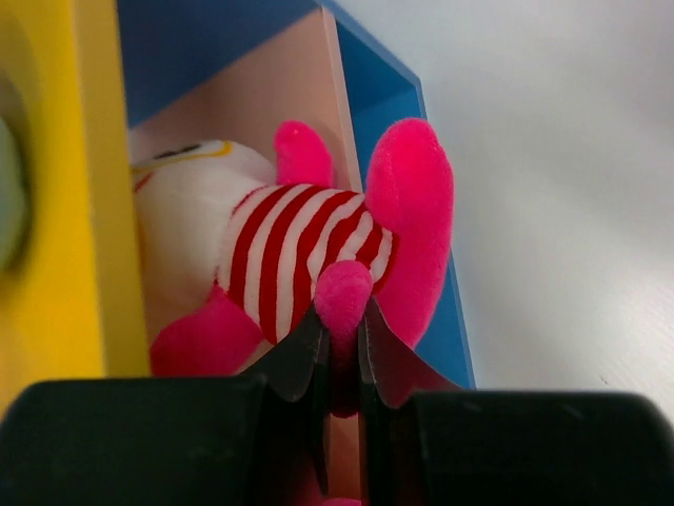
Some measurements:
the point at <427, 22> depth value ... 13.6 inches
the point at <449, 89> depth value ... 13.2 inches
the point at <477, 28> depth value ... 12.7 inches
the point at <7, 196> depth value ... 4.5 inches
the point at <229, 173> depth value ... 6.8 inches
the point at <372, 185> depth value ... 6.2 inches
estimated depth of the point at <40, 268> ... 4.7 inches
